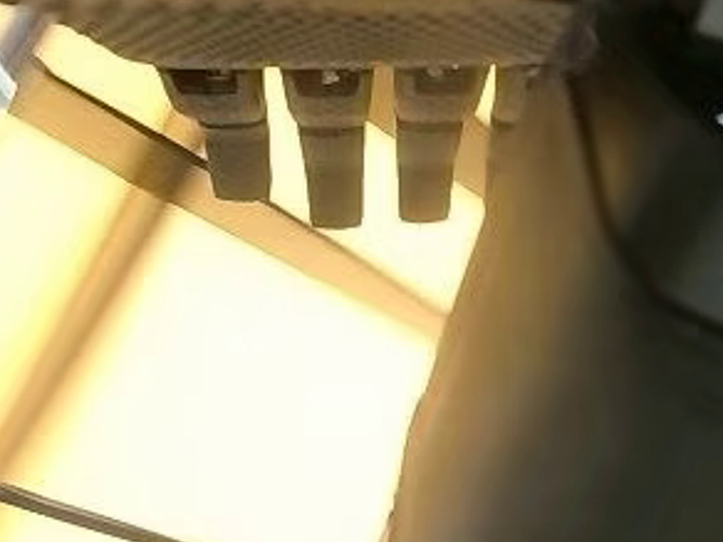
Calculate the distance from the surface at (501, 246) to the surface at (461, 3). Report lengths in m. 0.021 meters or so.
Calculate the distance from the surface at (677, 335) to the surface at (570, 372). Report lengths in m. 0.010 meters or so.
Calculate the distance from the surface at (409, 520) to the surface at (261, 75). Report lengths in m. 0.081 meters or so.
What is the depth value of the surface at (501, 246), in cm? About 6.4 centimeters from the camera.
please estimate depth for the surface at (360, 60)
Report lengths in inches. Its depth is about 3.4 inches.
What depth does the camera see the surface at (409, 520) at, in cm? I'd say 8.2 centimeters.
